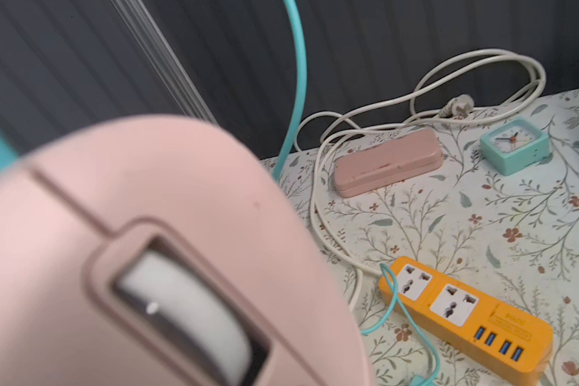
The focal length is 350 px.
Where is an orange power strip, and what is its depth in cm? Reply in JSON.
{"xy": [497, 333], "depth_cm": 29.9}
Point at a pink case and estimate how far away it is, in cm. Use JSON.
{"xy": [411, 155], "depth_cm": 51.5}
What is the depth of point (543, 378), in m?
0.290
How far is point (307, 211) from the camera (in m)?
0.572
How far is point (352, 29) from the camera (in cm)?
58.7
